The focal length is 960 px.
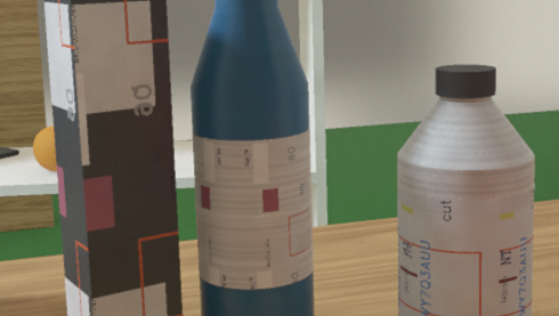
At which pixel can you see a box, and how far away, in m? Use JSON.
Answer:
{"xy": [116, 177], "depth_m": 0.454}

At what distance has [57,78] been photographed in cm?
45.8

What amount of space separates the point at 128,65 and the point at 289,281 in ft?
0.440

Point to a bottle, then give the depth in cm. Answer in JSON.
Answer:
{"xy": [251, 154], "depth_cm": 46.4}

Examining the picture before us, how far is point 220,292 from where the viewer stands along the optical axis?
0.485 metres

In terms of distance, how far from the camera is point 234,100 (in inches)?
18.07

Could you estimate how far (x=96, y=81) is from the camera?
44.0 centimetres

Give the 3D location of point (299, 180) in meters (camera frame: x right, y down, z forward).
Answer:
(0.010, 0.011, 0.479)

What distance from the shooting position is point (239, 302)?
48.2cm

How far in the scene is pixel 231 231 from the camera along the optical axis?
474 millimetres

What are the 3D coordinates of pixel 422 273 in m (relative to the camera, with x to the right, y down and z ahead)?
(0.071, 0.057, 0.473)

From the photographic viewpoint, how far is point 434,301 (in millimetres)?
472

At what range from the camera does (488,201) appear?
0.454 m
